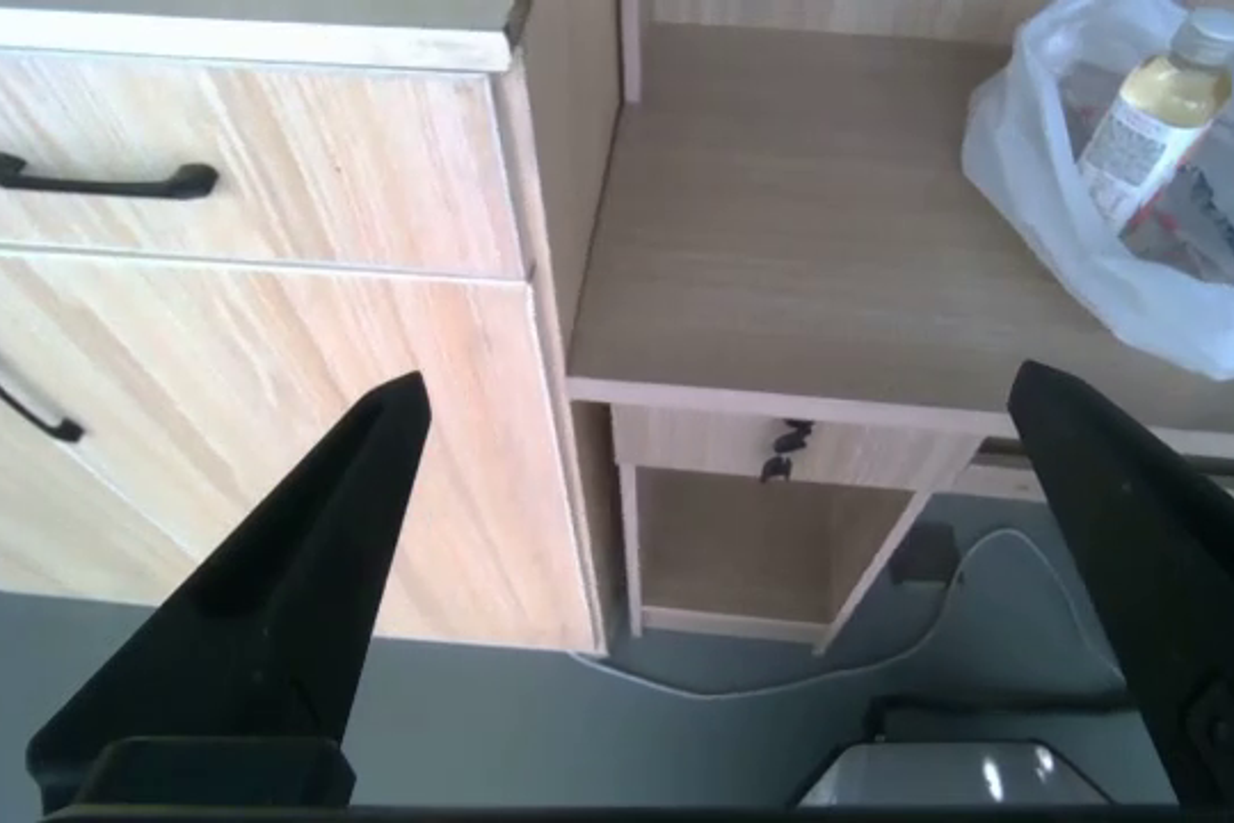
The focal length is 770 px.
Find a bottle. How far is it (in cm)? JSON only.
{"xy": [1173, 99], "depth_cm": 48.2}
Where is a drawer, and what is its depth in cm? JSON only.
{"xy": [355, 158], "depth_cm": 36.1}
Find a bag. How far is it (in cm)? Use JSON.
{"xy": [1207, 289], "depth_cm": 43.0}
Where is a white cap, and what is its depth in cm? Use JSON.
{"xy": [1228, 37], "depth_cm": 45.5}
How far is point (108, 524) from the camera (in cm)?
79.3
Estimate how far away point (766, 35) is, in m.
0.751
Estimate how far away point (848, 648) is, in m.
1.095
